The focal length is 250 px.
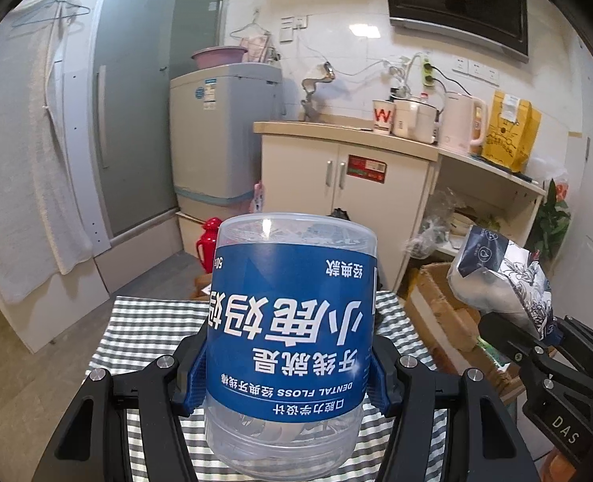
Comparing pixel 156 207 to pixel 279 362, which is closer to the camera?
pixel 279 362

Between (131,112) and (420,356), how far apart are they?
142.8cm

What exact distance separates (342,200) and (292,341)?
0.917 m

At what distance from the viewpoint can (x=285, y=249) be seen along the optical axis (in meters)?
0.064

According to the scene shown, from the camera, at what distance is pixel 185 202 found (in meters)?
1.266

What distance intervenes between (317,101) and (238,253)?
1.374 m

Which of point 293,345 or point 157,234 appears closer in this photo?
point 293,345

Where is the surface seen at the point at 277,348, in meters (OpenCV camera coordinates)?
(-0.005, 0.029, 0.061)

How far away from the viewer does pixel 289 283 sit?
0.205ft

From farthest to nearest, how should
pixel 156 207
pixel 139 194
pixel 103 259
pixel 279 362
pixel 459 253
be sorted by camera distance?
pixel 156 207
pixel 139 194
pixel 103 259
pixel 459 253
pixel 279 362

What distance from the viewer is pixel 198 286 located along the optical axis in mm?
866

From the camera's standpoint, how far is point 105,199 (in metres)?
0.937

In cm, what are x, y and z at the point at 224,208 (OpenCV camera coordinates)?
(-34.4, -15.8, 113.1)

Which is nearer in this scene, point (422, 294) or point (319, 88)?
point (422, 294)

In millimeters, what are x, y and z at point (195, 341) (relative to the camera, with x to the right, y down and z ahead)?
(-39, 39, 83)

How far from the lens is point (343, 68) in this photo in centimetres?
103.9

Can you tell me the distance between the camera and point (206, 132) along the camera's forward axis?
98.0 cm

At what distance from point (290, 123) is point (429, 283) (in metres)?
0.795

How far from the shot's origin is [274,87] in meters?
1.081

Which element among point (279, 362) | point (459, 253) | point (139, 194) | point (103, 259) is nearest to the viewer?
point (279, 362)

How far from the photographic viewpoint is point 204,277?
35.80 inches

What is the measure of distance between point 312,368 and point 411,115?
0.870 m

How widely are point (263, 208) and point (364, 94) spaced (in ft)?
2.599
